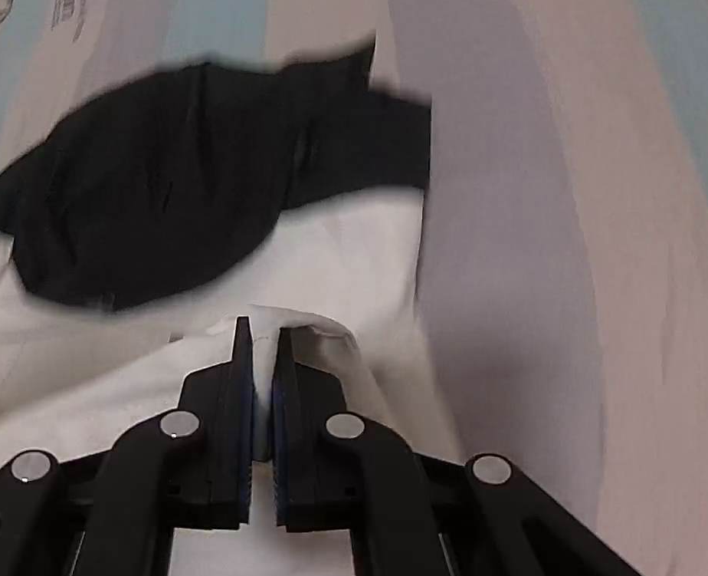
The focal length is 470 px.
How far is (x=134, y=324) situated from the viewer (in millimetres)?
372

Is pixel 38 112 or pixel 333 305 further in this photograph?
pixel 38 112

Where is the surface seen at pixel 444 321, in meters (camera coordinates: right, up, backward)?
(0.066, -0.025, -0.335)

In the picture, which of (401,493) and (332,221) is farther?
(332,221)

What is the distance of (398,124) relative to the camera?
1.318 feet

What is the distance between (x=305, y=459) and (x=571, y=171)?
353mm

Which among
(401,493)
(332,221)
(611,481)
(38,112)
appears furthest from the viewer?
(38,112)

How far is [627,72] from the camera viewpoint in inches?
15.02

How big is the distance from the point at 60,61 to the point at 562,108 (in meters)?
0.687

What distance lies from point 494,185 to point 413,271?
100mm

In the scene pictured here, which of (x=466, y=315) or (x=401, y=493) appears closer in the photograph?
(x=401, y=493)

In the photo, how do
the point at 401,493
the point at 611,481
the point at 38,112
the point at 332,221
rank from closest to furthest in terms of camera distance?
the point at 401,493 < the point at 611,481 < the point at 332,221 < the point at 38,112

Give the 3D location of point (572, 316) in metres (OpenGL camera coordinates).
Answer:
(0.165, -0.026, -0.323)

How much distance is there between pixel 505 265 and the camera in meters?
0.340

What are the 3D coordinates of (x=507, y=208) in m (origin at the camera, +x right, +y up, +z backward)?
(0.123, 0.059, -0.353)

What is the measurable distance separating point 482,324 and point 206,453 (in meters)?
0.276

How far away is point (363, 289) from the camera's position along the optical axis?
0.353 m

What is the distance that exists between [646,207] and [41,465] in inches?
16.24

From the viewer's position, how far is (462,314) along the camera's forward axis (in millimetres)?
334

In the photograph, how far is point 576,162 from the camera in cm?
35.6

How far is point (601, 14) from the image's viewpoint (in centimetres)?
41.4

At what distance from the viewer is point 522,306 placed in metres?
0.329

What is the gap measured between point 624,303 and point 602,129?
15.8cm
